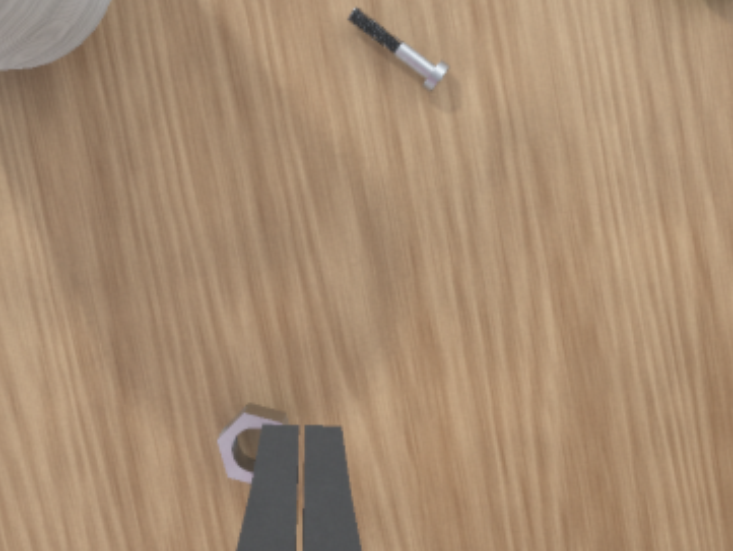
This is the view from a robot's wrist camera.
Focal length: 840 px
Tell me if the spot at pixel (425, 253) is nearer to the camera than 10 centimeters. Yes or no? no
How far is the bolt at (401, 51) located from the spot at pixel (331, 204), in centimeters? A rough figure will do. 4
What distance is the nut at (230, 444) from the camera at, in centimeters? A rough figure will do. 20
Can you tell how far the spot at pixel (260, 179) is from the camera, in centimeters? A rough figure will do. 20
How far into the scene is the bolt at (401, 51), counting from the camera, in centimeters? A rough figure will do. 19
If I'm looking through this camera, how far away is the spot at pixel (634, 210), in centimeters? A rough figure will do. 20
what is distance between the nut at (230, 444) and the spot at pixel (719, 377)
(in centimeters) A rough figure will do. 11
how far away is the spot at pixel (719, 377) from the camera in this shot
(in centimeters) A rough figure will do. 20
